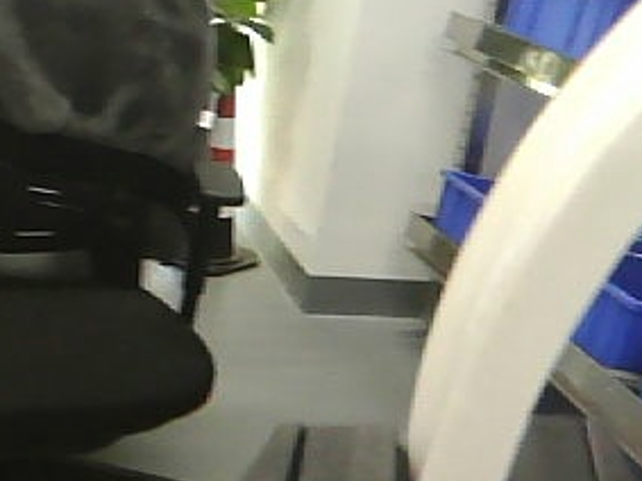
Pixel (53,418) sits 5.4 feet from the camera.
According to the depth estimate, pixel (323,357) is 9.5 feet from the camera.
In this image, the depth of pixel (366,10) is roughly 9.2 feet.
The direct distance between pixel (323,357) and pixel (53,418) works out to 4.3 feet.
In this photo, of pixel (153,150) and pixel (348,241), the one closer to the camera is pixel (153,150).
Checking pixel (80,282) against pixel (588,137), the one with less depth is pixel (588,137).
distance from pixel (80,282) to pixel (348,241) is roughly 3.8 feet
